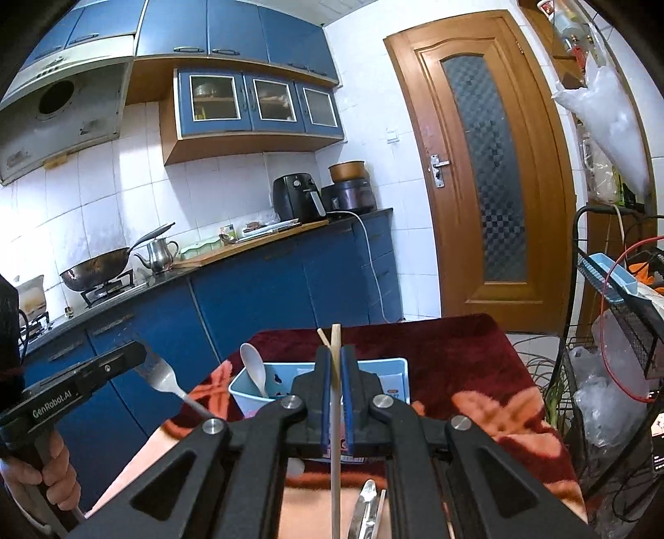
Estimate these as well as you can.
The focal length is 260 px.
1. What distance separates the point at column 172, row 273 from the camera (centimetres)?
approximately 75.9 cm
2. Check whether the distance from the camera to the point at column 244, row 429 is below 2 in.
no
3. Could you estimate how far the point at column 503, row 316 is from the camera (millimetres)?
approximately 1229 mm
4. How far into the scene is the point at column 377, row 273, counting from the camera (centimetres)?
approximately 147.5 cm
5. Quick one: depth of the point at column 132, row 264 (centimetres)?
approximately 89.7 cm
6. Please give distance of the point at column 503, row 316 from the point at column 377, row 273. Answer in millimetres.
approximately 805 mm
